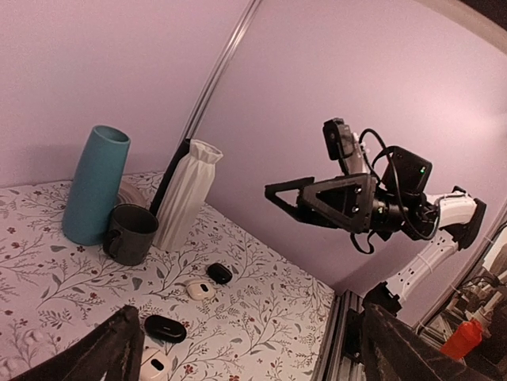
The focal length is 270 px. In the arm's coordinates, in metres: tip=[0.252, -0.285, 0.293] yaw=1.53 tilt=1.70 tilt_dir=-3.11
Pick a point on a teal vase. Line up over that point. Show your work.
Teal vase: at (97, 178)
Where the gripper would land: below the picture
Offset right in the picture: about -0.213 m
Offset up in the picture: about 0.303 m
Picture right, in the arm's axes = (cos(yaw), sin(yaw)) = (cos(1.53), sin(1.53)) = (0.041, 0.999)
Picture up, in the arm's axes = (-sin(yaw), cos(yaw)) = (-0.999, 0.041)
Move = offset right * picture right + offset up * picture up = -0.213 * (0.041, 0.999) + 0.303 * (-0.999, 0.041) = (-0.311, -0.200) m
New position = tip + move = (0.252, -0.285) + (-0.311, -0.200) = (-0.059, -0.485) m
Length of the move = sqrt((-0.311)^2 + (-0.200)^2) = 0.370 m
Lined up to begin with (within 0.02 m)? 0.370 >= 0.02, so no
